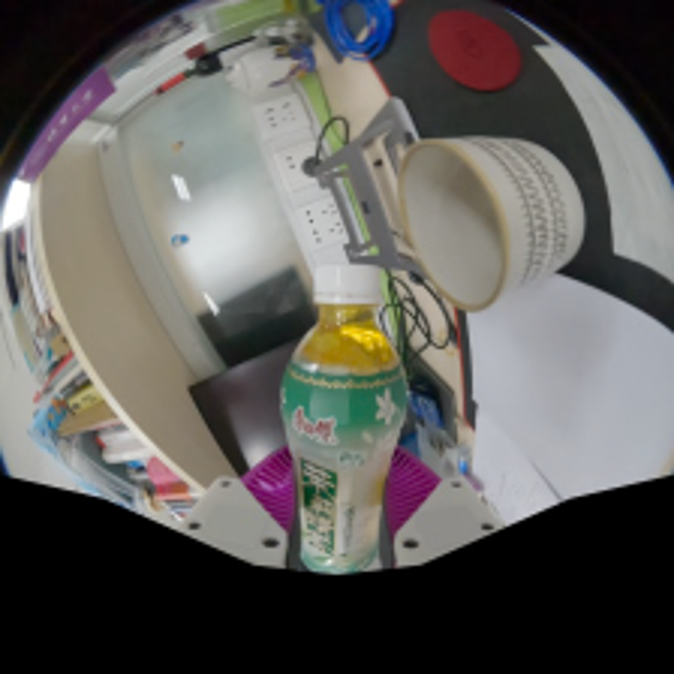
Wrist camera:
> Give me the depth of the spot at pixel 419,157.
0.104 m
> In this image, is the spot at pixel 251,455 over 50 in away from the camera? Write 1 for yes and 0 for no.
0
